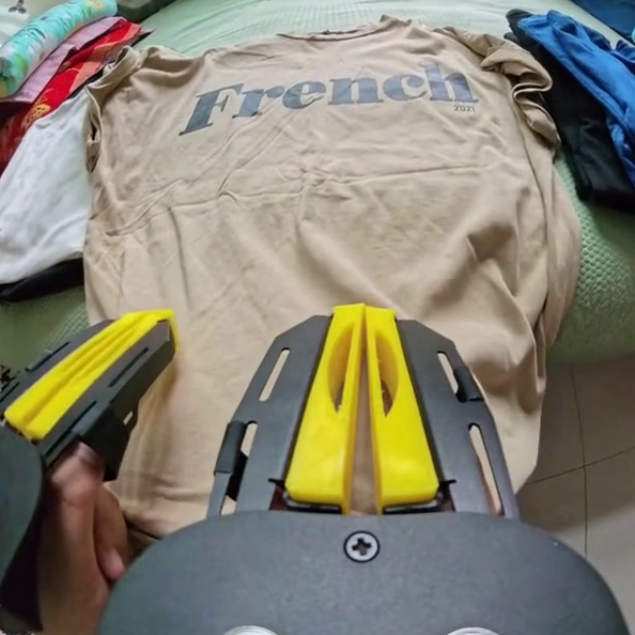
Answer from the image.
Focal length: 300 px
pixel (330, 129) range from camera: 28.1 cm.
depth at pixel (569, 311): 19.6 cm.
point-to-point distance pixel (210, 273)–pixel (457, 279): 20.1 cm.
